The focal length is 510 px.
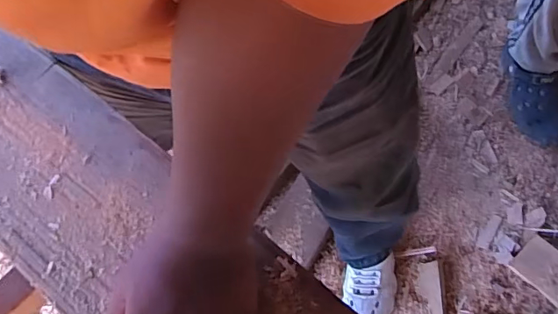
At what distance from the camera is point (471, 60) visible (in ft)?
4.03

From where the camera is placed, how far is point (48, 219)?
46.8 centimetres

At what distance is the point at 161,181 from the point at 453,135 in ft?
2.96

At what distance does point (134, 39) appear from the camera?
0.869 ft

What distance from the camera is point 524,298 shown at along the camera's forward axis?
1.04 metres

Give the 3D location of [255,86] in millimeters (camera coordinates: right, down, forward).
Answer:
(-11, -34, 252)

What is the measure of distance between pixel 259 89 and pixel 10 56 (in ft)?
1.30

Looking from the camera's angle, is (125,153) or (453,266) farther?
(453,266)

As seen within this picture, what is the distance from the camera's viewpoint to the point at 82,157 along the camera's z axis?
487 mm

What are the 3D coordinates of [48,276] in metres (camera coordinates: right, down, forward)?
(-0.192, 0.102, 0.449)

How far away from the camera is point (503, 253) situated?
1.07 m

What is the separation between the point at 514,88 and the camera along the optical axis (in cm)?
115.2

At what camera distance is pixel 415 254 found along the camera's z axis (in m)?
1.12

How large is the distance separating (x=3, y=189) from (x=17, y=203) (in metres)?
0.02

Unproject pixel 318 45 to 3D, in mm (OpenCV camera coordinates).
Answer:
(18, -50, 227)

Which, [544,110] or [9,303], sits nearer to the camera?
[9,303]

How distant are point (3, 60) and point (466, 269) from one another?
94.7 centimetres

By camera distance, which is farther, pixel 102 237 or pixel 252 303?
pixel 102 237

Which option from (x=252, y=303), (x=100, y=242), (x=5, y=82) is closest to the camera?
(x=252, y=303)

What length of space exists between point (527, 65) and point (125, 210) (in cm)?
95.5

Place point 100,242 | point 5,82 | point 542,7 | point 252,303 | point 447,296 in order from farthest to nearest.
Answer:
1. point 447,296
2. point 542,7
3. point 5,82
4. point 100,242
5. point 252,303

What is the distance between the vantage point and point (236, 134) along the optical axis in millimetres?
275

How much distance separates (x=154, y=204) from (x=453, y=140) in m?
0.90
